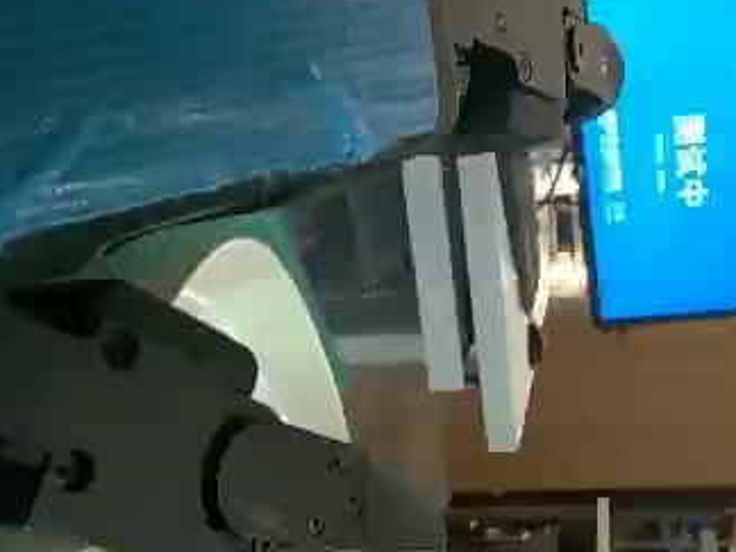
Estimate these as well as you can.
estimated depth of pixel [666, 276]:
1.5 metres
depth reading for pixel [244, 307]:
0.4 metres
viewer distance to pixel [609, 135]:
1.5 metres
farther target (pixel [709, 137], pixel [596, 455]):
Pixel [596, 455]
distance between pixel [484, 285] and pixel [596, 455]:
2.5 metres
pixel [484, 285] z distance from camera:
1.4 metres
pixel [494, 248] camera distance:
1.4 metres
